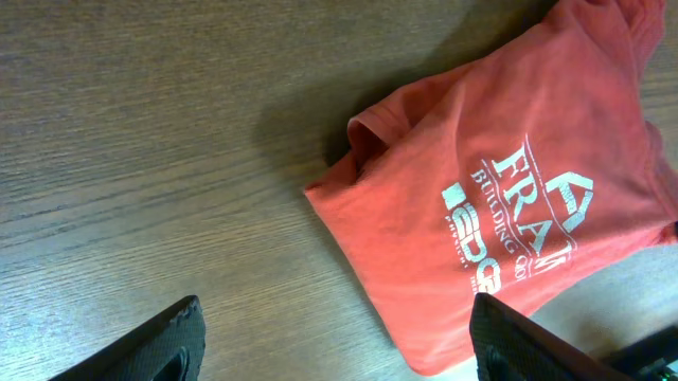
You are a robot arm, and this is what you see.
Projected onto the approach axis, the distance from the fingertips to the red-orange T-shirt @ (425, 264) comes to 4 inches.
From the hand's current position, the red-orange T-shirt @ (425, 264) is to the right.
